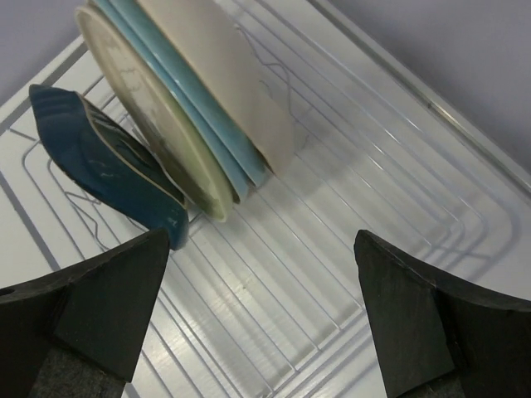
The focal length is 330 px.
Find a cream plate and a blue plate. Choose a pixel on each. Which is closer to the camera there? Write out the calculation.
Cream plate: pixel (120, 68), depth ≈ 29.9 cm
Blue plate: pixel (89, 147), depth ≈ 26.8 cm
Depths: 26.8 < 29.9
Answer: blue plate
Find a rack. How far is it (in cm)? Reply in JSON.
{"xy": [260, 317], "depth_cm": 35.1}
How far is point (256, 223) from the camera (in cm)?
37.1
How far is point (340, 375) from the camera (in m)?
0.324
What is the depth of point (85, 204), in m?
0.427
